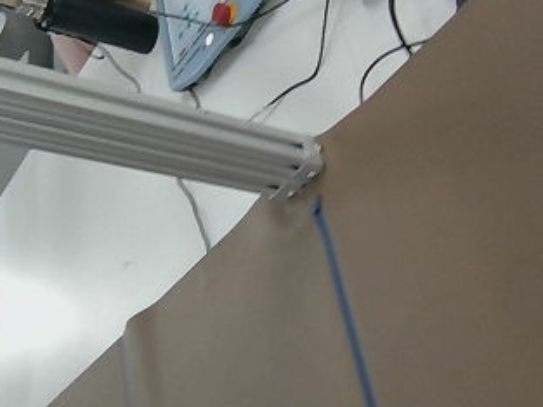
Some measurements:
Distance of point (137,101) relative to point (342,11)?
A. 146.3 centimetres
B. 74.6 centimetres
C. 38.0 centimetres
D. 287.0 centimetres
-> C
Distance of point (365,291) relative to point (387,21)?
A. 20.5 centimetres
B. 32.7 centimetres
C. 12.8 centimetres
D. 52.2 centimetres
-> B
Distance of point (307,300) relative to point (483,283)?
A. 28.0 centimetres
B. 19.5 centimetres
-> B
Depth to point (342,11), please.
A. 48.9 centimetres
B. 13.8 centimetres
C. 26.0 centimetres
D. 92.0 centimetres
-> D
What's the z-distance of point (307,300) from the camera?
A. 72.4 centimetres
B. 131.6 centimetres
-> A
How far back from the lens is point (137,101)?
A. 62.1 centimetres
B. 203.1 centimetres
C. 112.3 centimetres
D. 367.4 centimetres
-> A
